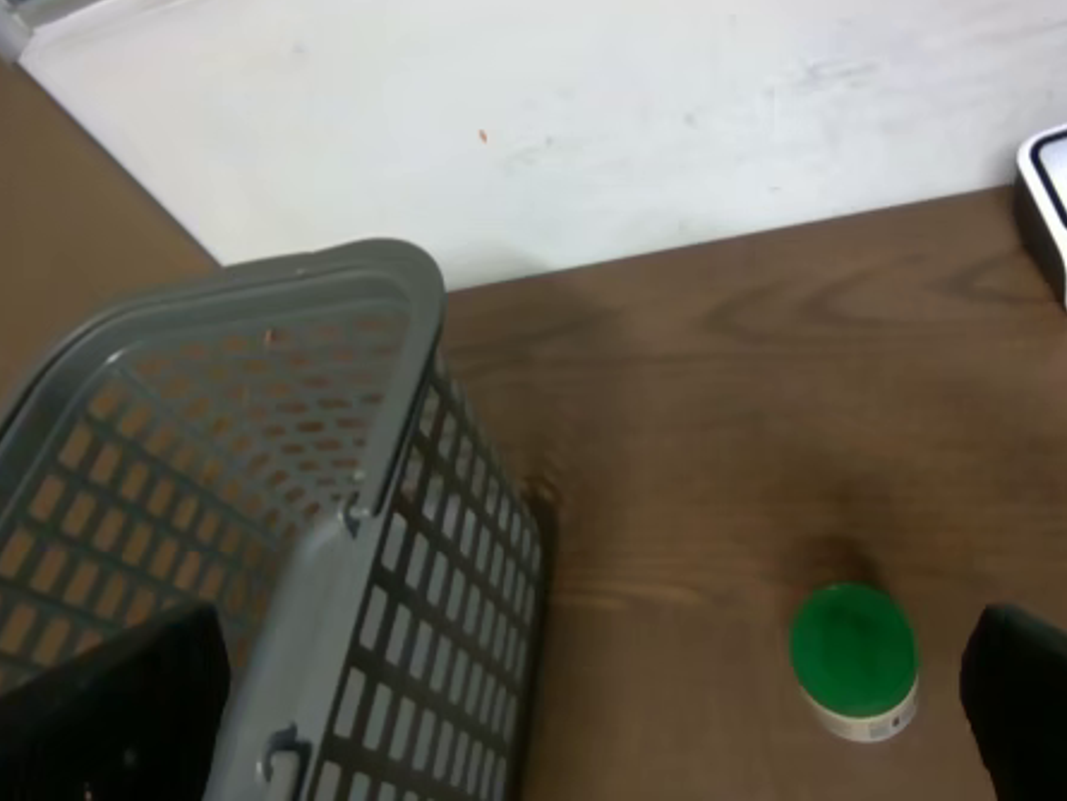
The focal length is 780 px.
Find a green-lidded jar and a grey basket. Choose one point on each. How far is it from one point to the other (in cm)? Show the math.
Green-lidded jar: pixel (852, 634), depth ≈ 41.6 cm
Grey basket: pixel (233, 456), depth ≈ 57.8 cm
Gap in the image plane ≈ 41.3 cm
Depth gap = 57.8 - 41.6 = 16.2 cm
Straight-line distance = √(gap in the image plane² + depth gap²) = √(41.3² + 16.2²) = 44.4 cm
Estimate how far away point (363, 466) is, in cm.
33.4
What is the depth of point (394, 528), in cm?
35.6
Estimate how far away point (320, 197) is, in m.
0.744
